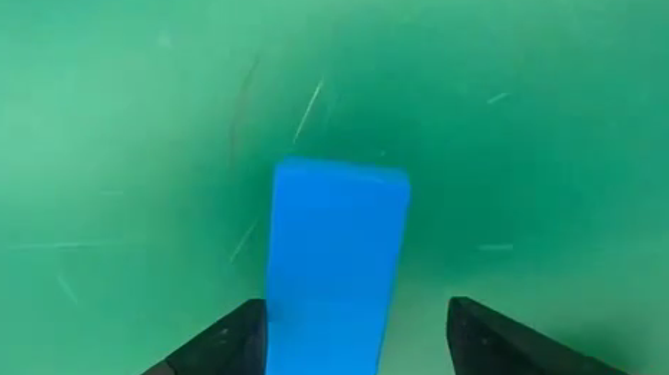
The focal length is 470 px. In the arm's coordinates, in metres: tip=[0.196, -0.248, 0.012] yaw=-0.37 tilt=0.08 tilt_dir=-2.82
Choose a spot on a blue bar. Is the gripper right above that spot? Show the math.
Blue bar: at (335, 301)
Where the gripper would land: (352, 321)
Error right in the picture ≈ -0.004 m
Error up in the picture ≈ 0.008 m
Picture right, in the arm's axes = (cos(yaw), sin(yaw)) = (cos(-0.37), sin(-0.37)) = (0.932, -0.362)
Picture up, in the arm's axes = (-sin(yaw), cos(yaw)) = (0.362, 0.932)
Move = error right · picture right + error up · picture up = -0.004 · (0.932, -0.362) + 0.008 · (0.362, 0.932) = (-0.001, 0.009) m
Goal = tip + move = (0.196, -0.248) + (-0.001, 0.009) = (0.195, -0.239) m
Distance to move = √((-0.001)² + 0.009²) = 0.009 m
Lined up (within 0.02 m)? 0.009 < 0.02, so yes
